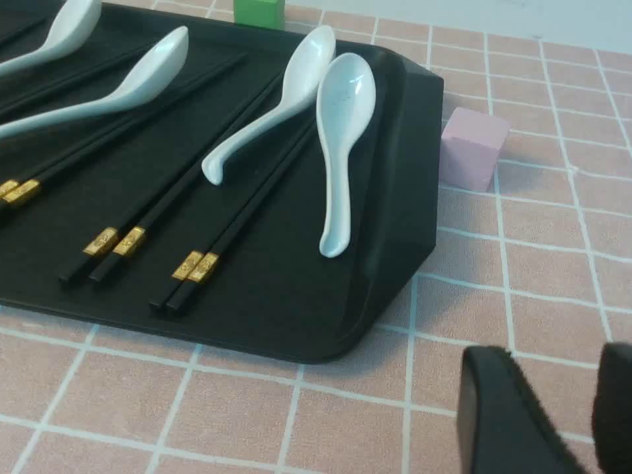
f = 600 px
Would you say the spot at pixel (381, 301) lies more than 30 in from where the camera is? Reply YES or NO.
NO

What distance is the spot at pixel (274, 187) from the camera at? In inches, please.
14.9

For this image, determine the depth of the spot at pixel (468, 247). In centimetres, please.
36.1

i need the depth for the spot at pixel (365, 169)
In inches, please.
15.7

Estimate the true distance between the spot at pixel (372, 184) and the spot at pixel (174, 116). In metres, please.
0.158

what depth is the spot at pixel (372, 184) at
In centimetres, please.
37.8

